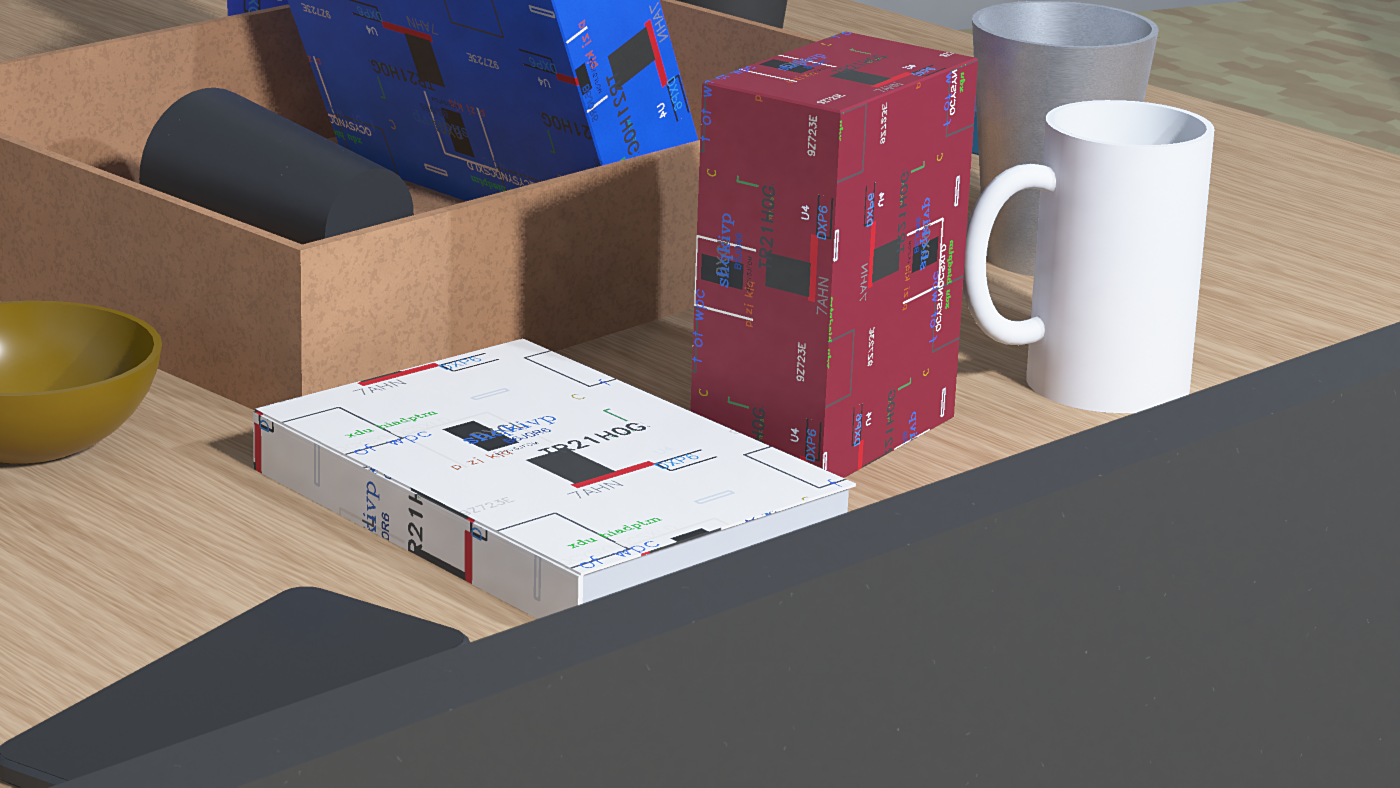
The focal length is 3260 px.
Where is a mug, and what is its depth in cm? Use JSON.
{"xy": [1106, 254], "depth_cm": 131.2}
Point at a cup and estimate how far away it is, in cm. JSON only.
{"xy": [266, 170], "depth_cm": 141.1}
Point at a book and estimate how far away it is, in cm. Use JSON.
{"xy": [537, 474], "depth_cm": 118.6}
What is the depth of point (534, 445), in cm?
121.3
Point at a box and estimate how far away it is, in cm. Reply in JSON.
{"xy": [833, 247], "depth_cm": 120.9}
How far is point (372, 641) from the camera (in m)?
1.088
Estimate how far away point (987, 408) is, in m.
1.335
